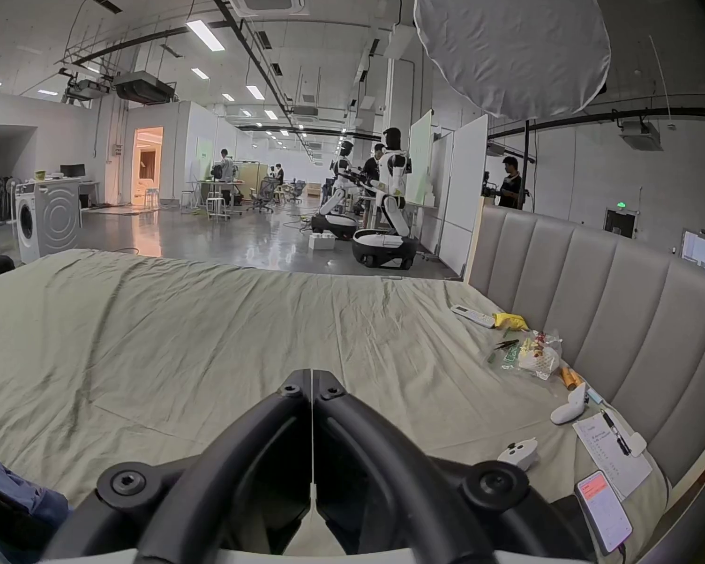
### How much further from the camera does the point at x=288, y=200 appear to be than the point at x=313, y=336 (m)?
6.07 metres

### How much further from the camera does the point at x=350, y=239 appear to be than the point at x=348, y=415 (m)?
3.92 metres

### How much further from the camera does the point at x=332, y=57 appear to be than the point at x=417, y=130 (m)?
1.52 metres

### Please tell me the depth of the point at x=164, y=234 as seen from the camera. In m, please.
3.38 metres

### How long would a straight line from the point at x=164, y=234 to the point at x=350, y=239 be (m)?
2.95 metres

